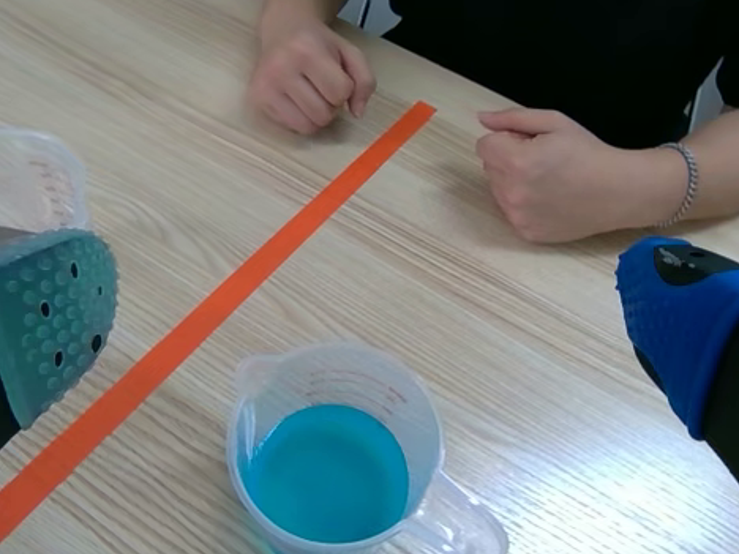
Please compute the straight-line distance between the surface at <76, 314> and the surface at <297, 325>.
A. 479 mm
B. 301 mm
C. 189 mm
B. 301 mm
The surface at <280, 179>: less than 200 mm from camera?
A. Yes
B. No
B. No
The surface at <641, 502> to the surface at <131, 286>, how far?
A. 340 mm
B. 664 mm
A. 340 mm
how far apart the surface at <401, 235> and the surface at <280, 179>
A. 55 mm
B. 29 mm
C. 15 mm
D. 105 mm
D. 105 mm
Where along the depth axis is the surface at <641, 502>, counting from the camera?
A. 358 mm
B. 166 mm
A. 358 mm
